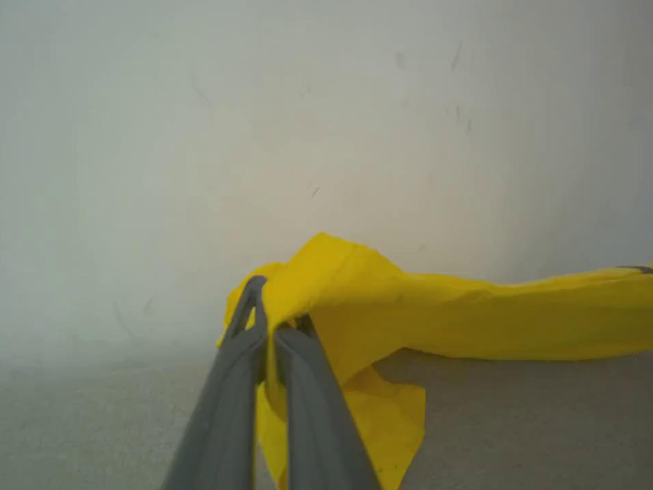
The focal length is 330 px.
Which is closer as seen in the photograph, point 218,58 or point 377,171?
point 218,58

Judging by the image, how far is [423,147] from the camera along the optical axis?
403 millimetres

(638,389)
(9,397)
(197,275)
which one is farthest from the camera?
(197,275)

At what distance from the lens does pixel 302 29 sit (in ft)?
1.037

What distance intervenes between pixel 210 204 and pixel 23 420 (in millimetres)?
251

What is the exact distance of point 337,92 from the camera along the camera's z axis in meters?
0.350

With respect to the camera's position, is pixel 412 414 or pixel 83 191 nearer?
pixel 412 414

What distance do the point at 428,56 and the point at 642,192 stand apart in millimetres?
404

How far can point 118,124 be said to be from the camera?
0.304 m

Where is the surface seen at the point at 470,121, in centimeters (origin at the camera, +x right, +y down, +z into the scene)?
(16.4, -14.3, 40.5)

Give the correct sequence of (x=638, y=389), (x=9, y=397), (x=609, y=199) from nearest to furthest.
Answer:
(x=9, y=397) → (x=638, y=389) → (x=609, y=199)

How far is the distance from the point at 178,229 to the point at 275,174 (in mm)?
126

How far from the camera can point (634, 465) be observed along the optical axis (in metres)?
0.237

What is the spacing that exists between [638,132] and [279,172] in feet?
1.587

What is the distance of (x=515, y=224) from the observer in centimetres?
48.7

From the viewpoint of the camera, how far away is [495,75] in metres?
0.390

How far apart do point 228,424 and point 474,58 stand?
43.2 cm

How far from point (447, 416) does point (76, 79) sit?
0.432m

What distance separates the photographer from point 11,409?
0.794 feet

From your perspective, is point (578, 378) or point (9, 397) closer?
point (9, 397)

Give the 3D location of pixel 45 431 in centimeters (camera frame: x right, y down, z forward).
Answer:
(-21.1, 14.2, 22.6)

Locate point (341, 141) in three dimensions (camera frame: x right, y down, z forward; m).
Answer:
(0.016, -0.115, 0.373)

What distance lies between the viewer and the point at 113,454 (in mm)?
215
